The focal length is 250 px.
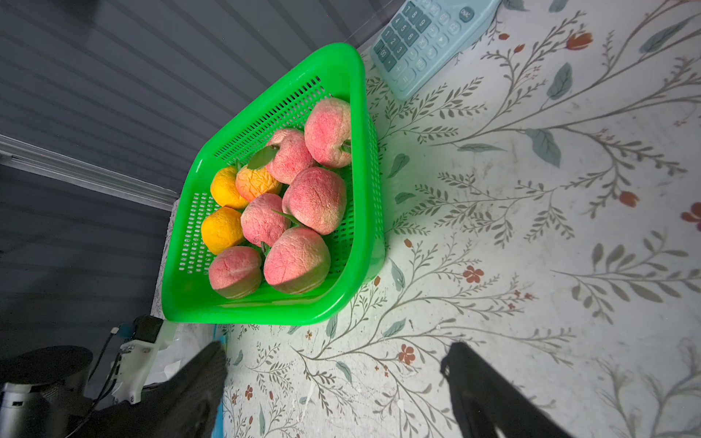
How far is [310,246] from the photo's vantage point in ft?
0.871

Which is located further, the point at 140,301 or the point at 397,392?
the point at 140,301

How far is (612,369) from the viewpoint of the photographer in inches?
5.90

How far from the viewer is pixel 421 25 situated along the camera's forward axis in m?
0.289

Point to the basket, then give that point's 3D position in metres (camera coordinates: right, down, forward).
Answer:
[265, 313], at (-0.066, 0.081, 0.217)

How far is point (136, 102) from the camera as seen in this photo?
476 millimetres

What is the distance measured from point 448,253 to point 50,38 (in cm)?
62.2

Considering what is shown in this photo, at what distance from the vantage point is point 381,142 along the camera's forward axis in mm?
310

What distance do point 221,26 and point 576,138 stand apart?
45.7 centimetres

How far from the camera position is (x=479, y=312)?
0.199 metres

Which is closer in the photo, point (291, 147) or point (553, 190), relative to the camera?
point (553, 190)

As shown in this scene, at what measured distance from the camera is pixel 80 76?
0.424 metres

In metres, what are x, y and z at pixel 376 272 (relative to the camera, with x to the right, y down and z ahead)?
(0.038, 0.055, 0.253)

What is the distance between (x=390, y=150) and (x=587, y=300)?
213mm

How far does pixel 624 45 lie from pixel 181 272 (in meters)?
0.541

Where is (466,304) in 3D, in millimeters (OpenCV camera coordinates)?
(107, 70, 206)

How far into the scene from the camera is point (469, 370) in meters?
0.080

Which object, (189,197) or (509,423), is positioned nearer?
(509,423)
